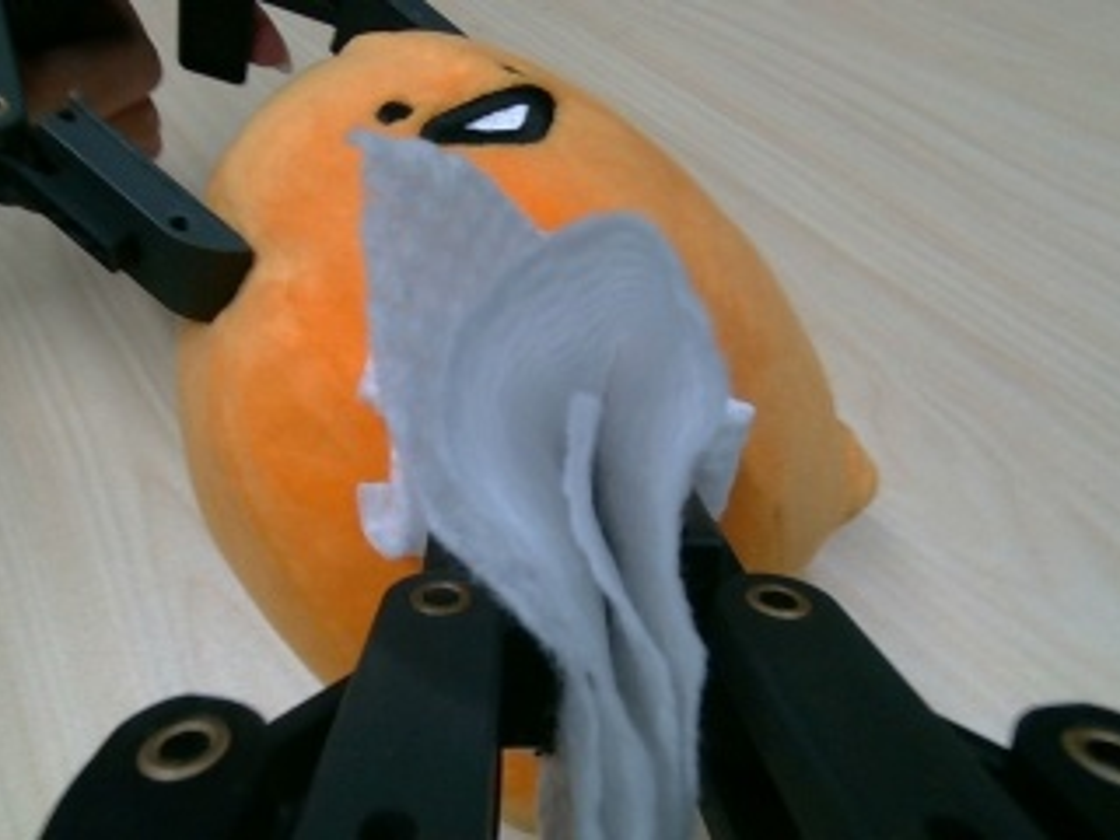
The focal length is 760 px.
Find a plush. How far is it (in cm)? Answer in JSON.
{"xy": [274, 404], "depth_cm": 9.7}
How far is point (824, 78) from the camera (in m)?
0.303
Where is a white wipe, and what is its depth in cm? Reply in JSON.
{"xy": [533, 386], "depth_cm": 8.2}
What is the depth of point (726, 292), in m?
0.107
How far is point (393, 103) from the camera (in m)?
0.122
